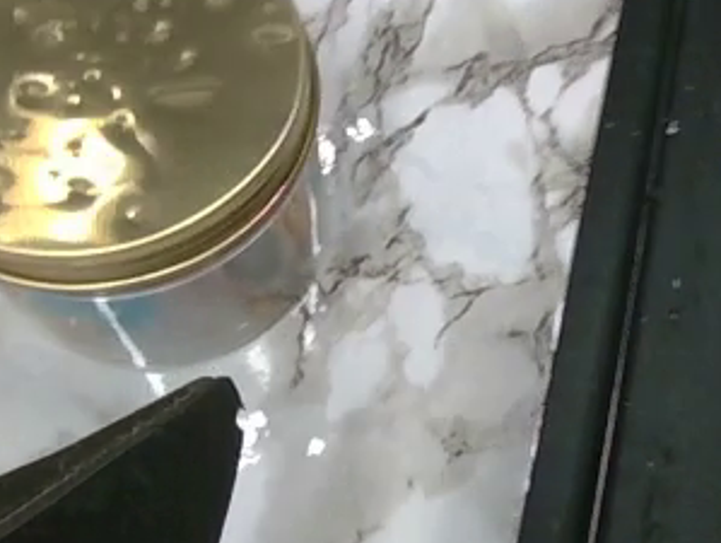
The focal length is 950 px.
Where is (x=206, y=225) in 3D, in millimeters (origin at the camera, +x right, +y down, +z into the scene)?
(-28, -8, 182)

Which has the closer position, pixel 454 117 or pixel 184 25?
pixel 184 25

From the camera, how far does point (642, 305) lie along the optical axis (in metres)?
0.243

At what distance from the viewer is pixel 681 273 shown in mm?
246

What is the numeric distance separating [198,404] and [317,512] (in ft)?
0.302

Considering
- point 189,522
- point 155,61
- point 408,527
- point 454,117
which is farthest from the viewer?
point 454,117

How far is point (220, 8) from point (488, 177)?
0.303 ft

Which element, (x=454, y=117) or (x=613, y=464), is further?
(x=454, y=117)

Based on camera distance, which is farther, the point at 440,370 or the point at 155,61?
the point at 440,370

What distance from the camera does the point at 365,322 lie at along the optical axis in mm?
242

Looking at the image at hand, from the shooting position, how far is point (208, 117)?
0.610 feet

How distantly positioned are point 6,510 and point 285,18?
12.0 centimetres

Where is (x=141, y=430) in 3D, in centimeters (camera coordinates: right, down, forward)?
(-2.7, 2.0, 12.4)

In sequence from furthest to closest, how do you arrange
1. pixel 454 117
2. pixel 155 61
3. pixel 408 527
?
pixel 454 117, pixel 408 527, pixel 155 61

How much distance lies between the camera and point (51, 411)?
234 millimetres

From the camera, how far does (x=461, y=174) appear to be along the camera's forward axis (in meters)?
0.257

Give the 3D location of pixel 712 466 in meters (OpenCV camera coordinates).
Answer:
(0.088, 0.049, 0.225)

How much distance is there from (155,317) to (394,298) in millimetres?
64

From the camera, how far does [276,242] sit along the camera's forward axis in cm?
20.7

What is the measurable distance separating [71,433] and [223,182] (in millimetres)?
84

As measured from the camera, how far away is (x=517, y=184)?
25.6 centimetres

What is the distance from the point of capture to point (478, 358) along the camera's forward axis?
0.238 meters

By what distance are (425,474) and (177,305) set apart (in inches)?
2.82
